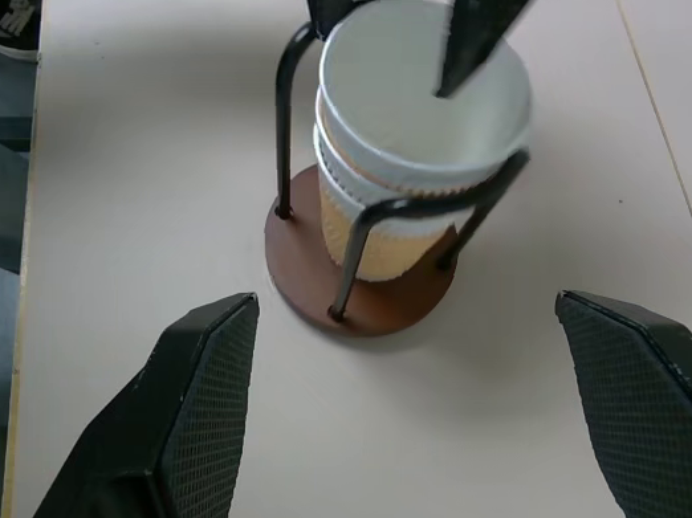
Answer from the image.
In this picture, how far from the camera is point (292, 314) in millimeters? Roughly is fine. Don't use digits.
two hundred eighty millimetres
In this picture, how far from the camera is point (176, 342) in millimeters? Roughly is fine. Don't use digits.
seventy-six millimetres
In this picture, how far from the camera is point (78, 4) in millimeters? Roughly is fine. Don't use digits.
three hundred twenty-two millimetres
